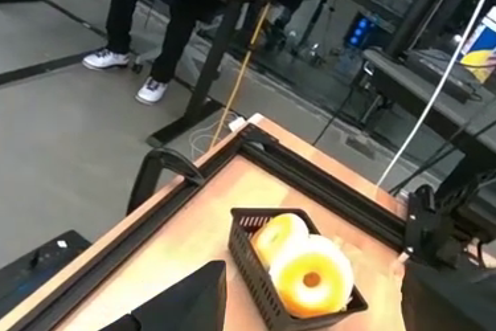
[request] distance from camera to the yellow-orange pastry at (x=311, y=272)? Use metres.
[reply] 0.441 m
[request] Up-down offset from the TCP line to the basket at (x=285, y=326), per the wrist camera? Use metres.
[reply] down by 0.206 m
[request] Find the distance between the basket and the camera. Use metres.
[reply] 0.431 m
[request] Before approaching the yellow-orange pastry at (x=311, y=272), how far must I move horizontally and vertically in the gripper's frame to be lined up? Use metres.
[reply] right by 0.029 m / down by 0.159 m
